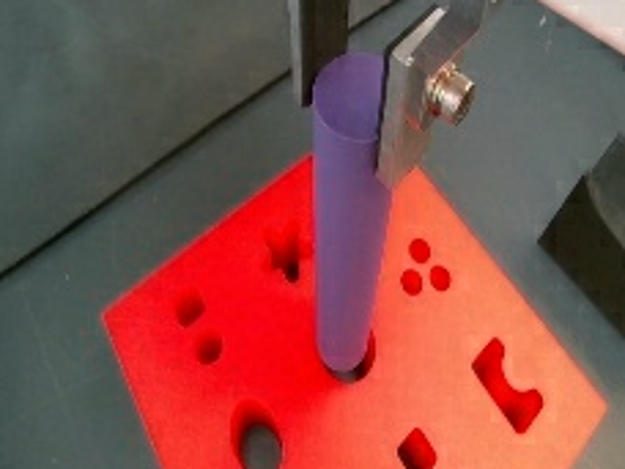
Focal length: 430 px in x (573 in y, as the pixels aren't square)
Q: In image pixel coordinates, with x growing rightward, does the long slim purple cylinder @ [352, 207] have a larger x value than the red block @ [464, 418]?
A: no
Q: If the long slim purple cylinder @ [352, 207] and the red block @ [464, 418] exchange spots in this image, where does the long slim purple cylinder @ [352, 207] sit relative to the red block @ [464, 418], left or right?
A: right
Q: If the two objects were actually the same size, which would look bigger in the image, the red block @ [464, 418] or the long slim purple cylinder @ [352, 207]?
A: the long slim purple cylinder
